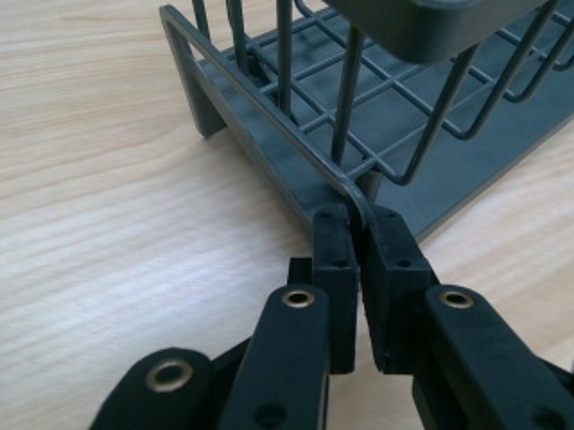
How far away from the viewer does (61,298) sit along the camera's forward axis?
137 mm

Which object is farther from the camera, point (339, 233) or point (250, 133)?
point (250, 133)

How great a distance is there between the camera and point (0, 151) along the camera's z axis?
0.167 metres

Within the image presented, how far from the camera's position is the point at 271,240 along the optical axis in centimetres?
14.7

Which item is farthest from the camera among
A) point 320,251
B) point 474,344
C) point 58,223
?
point 58,223

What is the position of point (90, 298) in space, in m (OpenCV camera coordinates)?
(-0.066, 0.028, 0.137)

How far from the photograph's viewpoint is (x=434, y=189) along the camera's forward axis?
0.445 feet

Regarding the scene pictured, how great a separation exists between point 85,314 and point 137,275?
20mm

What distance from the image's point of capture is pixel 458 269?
5.51 inches

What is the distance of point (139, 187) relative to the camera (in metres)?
0.159

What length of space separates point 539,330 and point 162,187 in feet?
0.490

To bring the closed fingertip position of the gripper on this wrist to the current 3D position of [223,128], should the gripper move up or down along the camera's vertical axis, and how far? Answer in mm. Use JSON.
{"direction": "up", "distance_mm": 46}

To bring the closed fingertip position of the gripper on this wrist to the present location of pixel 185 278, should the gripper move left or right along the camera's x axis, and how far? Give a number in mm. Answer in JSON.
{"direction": "left", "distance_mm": 54}

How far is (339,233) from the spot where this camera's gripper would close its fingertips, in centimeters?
2.6

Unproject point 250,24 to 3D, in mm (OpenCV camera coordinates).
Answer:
(-20, -104, 214)

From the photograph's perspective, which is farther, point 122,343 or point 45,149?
point 45,149

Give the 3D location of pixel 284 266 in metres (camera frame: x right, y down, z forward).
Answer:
(-0.001, 0.019, 0.142)

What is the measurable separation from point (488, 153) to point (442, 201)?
0.120ft

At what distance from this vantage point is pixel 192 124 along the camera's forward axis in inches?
6.92

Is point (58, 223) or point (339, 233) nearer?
point (339, 233)

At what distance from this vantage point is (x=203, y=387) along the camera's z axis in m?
0.055

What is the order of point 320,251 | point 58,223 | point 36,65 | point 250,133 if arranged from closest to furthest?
point 320,251, point 250,133, point 58,223, point 36,65

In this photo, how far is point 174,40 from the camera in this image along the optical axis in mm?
132

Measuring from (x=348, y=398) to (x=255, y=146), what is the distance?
0.085 meters

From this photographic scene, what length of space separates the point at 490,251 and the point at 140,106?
162 millimetres

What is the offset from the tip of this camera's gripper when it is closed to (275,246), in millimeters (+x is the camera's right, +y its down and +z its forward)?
(-22, 4, 34)
